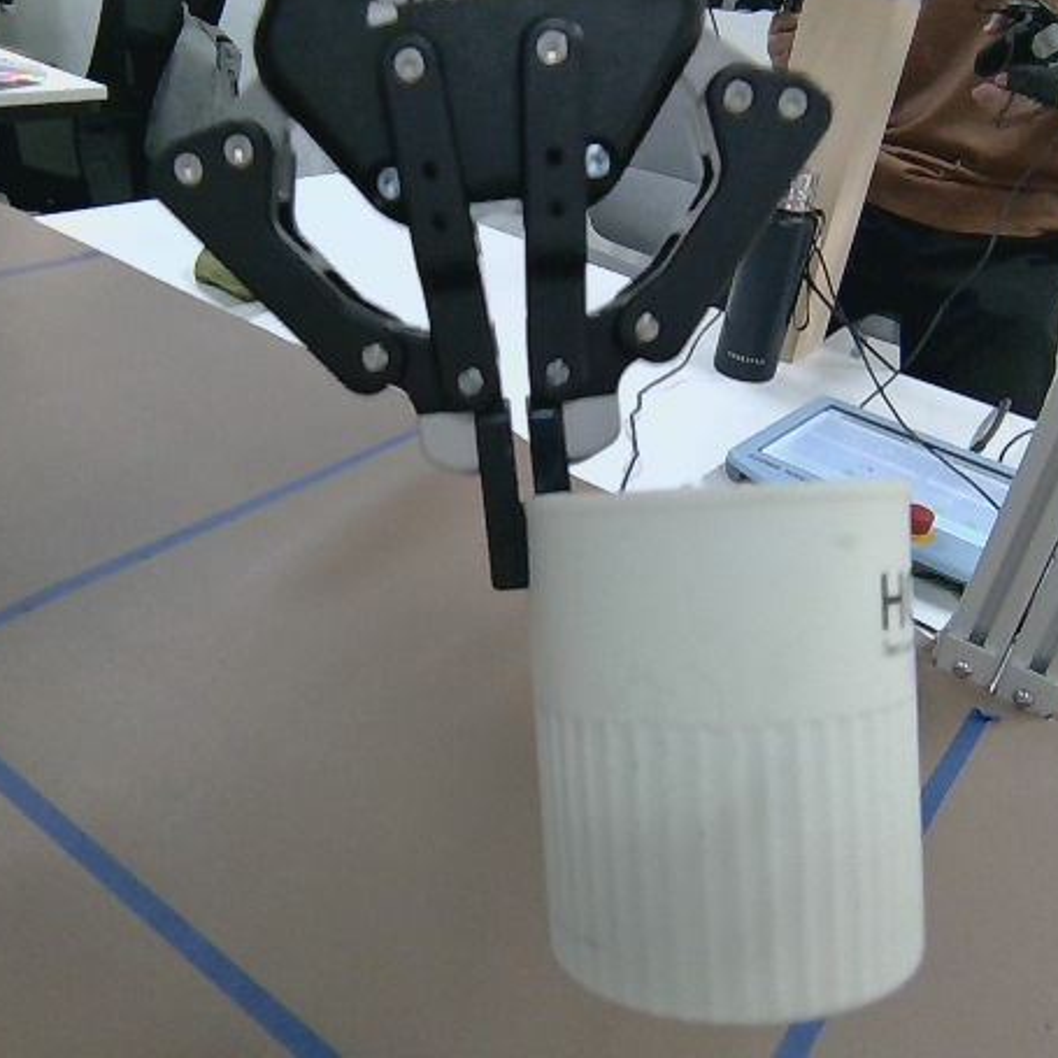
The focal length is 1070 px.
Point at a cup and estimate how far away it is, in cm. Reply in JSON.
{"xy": [724, 759], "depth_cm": 18.3}
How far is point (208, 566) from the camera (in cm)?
58.0
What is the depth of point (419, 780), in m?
0.47
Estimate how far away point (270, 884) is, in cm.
41.0
